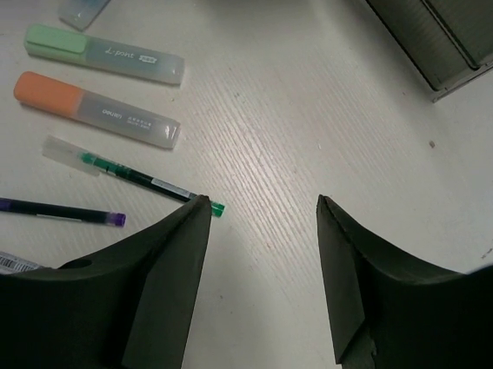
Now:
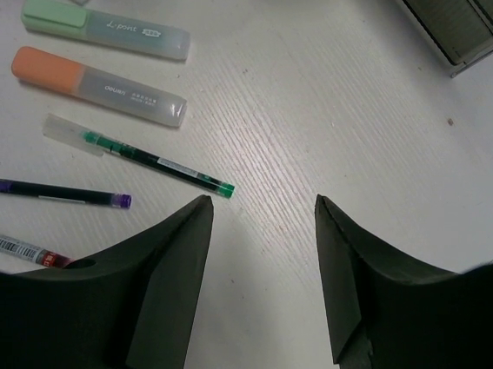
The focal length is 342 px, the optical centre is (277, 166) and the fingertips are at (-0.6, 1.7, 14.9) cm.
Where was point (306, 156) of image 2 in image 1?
[293, 177]
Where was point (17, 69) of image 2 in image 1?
[19, 92]
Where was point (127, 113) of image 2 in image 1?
[123, 135]
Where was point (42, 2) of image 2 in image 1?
[44, 29]
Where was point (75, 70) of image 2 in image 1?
[74, 94]
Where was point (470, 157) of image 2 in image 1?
[451, 178]
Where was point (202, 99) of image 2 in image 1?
[195, 122]
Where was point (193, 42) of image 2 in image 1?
[187, 68]
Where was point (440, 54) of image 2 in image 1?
[422, 80]
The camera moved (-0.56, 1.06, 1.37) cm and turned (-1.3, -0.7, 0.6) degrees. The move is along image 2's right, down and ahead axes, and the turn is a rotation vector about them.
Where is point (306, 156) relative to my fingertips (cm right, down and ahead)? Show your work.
In image 1: (293, 177)
Lens distortion: small
Corrected for the turn = (293, 177) rotated by (1.3, 0.7, -0.6) degrees = (297, 169)
Parallax in y = 169 - 156 = 13 px
Pixels from centre = 169 - 166 = 3 px
Depth = (focal length · move down - pixels from centre · move ahead) / parallax = (342 · 1.06 - 3 · 1.37) / 13 = (362.52 - 4.11) / 13 = 358.41 / 13 = 27.6 cm
Right of the camera = (x - centre x) · depth / focal length = (306 - 277) · 27.6 / 342 = 2.3 cm
Down from the camera = (y - centre y) · depth / focal length = (156 - 166) · 27.6 / 342 = -0.8 cm
Offset = (right, down, depth) - fingertips = (2.3, -0.8, 27.6) - (-0.6, 1.7, 14.9) = (2.9, -2.5, 12.7) cm
If I closed now, would that point be between the fingertips? no
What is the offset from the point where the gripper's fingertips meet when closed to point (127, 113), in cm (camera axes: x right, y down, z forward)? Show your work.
In image 1: (123, 135)
Lens distortion: small
Corrected for the turn = (123, 135) rotated by (1.3, 0.7, -0.6) degrees = (127, 129)
Parallax in y = 129 - 113 = 16 px
Pixels from centre = 129 - 166 = -37 px
Depth = (focal length · move down - pixels from centre · move ahead) / parallax = (342 · 1.06 - (-37) · 1.37) / 16 = (362.52 - (-50.69)) / 16 = 413.21 / 16 = 25.8 cm
Right of the camera = (x - centre x) · depth / focal length = (127 - 277) · 25.8 / 342 = -11.3 cm
Down from the camera = (y - centre y) · depth / focal length = (113 - 166) · 25.8 / 342 = -4.0 cm
Offset = (right, down, depth) - fingertips = (-11.3, -4.0, 25.8) - (-0.6, 1.7, 14.9) = (-10.7, -5.7, 10.9) cm
If I closed now, would that point be between the fingertips? no
